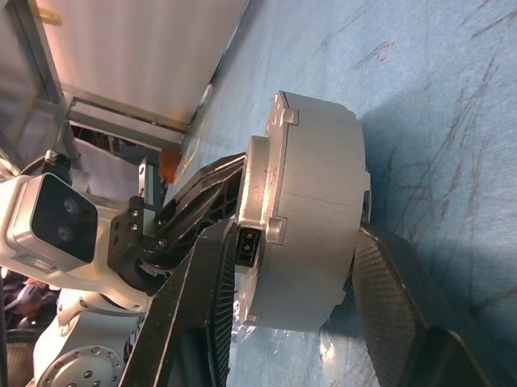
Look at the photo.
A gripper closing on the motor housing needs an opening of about 38 mm.
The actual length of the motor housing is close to 86 mm.
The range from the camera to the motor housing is 93 mm.
